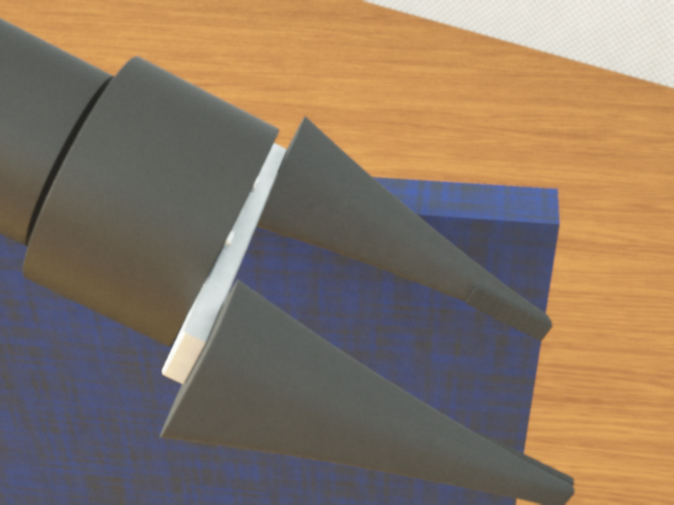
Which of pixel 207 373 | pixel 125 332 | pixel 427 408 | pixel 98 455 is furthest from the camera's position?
pixel 98 455

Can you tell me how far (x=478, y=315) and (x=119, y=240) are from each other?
6.35 inches

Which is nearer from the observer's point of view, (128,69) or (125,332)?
(128,69)

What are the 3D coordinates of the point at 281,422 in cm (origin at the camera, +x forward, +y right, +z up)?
(22.1, -1.2, -3.7)

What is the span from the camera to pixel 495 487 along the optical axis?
24.2cm

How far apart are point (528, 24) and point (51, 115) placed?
91.28 inches

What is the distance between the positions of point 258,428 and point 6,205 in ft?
0.279

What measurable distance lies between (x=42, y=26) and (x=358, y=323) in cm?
243.2

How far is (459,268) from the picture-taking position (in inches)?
12.34

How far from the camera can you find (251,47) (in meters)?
2.495

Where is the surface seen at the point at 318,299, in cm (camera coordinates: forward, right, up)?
(36.7, -0.7, -1.7)

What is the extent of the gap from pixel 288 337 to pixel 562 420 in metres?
1.398

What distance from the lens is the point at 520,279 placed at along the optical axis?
0.349 m

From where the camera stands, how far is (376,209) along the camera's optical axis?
12.15 inches

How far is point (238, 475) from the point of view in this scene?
0.440 meters

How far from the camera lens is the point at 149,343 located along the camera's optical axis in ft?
1.293

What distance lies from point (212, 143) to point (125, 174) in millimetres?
23

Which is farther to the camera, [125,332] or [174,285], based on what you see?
[125,332]

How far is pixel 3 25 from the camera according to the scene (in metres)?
0.255

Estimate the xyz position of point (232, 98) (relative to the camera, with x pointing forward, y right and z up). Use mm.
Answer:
(2307, -239, 350)

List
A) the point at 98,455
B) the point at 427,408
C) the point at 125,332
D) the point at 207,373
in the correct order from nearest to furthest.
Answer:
the point at 207,373 → the point at 427,408 → the point at 125,332 → the point at 98,455

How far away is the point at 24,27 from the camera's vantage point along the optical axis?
8.525ft

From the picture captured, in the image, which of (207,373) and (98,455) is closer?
(207,373)
